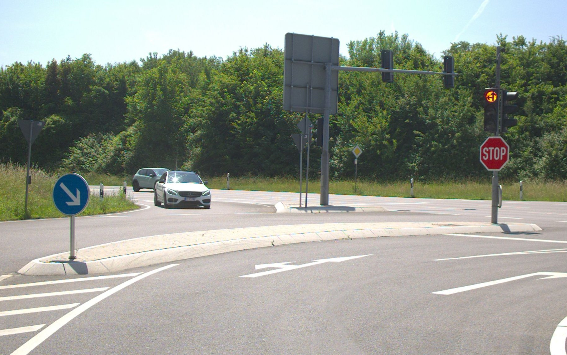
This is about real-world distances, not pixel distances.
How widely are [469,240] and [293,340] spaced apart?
1453cm

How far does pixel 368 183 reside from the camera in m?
63.0

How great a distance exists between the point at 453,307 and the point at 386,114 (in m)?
66.2

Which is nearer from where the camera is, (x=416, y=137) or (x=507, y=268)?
(x=507, y=268)

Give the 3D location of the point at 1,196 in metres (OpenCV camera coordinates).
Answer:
(-8.82, 0.60, 33.33)

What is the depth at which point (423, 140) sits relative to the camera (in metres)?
75.7

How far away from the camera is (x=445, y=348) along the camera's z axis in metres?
8.81

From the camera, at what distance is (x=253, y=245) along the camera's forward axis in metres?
19.5

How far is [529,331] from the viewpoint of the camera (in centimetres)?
975

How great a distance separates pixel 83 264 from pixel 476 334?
22.7 feet

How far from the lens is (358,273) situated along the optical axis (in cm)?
1516

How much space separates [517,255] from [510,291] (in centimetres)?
609

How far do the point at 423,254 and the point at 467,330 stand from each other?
30.1 ft

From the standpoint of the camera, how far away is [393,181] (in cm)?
7371

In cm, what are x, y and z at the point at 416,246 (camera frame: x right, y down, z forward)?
(261, 135, 2096)

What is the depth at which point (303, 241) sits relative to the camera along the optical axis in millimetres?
21432

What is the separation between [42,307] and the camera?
11.0 m

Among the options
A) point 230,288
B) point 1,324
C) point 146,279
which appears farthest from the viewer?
point 146,279

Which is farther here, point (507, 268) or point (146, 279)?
point (507, 268)

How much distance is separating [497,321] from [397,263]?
6317 millimetres

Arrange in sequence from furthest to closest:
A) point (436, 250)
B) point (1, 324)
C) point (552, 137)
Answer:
point (552, 137), point (436, 250), point (1, 324)

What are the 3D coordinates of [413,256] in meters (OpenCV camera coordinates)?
(2.24, 1.36, 18.38)
